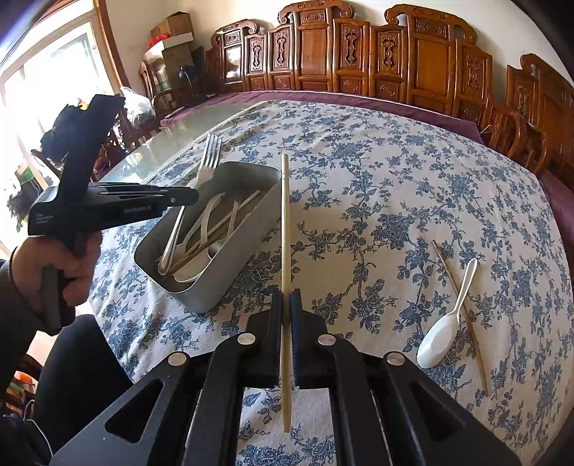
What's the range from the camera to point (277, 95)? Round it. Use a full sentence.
In this image, the depth of point (277, 95) is roughly 1.15 m.
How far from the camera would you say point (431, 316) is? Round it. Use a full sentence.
The distance between the lens and point (431, 316) is 0.19 m.
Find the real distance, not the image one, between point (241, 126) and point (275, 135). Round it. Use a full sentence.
The actual distance between point (241, 126) and point (275, 135) is close to 0.15 m.
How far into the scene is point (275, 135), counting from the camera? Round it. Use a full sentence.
Looking through the camera, point (275, 135) is about 0.48 m away.
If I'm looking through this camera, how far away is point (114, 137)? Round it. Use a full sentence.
From where the picture was taken, point (114, 137) is about 0.97 m away.
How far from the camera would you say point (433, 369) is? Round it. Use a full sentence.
Point (433, 369) sits 0.15 m from the camera.
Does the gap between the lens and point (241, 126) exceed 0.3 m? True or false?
True.
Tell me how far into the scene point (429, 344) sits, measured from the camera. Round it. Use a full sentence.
The depth of point (429, 344) is 0.16 m.
